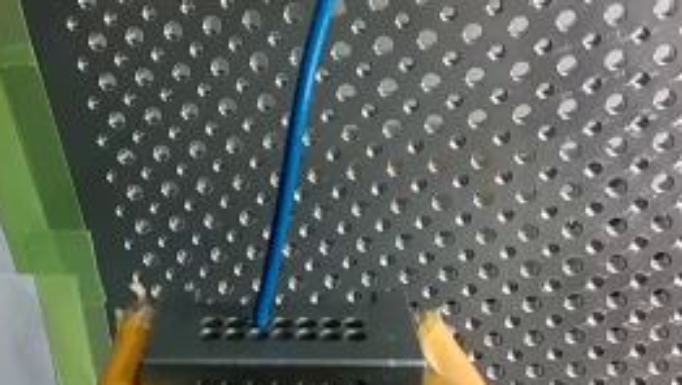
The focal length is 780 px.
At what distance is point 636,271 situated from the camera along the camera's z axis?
0.398 m

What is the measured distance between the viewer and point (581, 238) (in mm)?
395

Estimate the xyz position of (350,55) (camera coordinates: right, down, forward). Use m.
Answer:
(0.004, -0.064, 0.374)

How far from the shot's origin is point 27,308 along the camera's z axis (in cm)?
44.7

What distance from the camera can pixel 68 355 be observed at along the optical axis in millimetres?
455

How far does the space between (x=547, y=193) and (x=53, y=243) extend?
0.265 metres

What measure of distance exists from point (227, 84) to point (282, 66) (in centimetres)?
2.9

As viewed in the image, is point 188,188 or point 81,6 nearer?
point 81,6

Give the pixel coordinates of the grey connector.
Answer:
[282,347]

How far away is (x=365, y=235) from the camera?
15.99 inches

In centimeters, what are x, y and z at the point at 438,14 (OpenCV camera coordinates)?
(4.3, -8.0, 36.3)

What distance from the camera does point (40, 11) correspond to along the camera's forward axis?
381mm

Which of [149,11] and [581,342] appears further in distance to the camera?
[581,342]

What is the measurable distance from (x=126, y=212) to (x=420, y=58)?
175 mm

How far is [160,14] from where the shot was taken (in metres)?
0.376

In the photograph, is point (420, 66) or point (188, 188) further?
point (188, 188)

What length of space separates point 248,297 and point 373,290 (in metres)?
0.069

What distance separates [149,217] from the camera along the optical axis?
0.416 m
